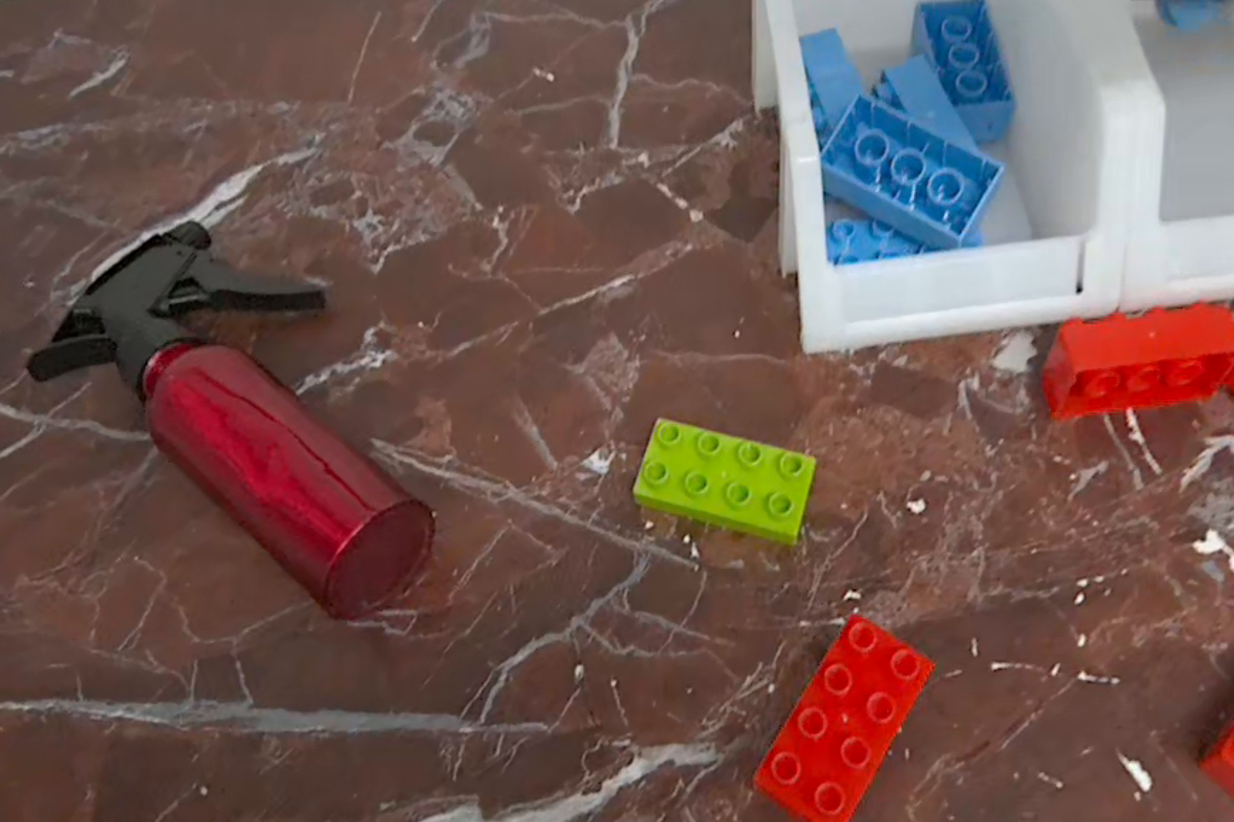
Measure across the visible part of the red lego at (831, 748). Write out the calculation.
Physical size: about 6.4 cm
Opposite edges: (792, 815), (896, 639)
Size in pixels = sqrt((896 - 792)^2 + (815 - 639)^2) = 204 px
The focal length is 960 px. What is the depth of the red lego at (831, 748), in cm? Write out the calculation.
Distance = focal length * physical size / size in pixels = 960 * 6.4 / 204 = 30.1 cm
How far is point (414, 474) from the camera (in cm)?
37.7
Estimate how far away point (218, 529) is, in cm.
37.0
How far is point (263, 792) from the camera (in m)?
0.328
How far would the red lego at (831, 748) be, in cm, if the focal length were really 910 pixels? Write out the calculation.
Distance = focal length * physical size / size in pixels = 910 * 6.4 / 204 = 28.5 cm
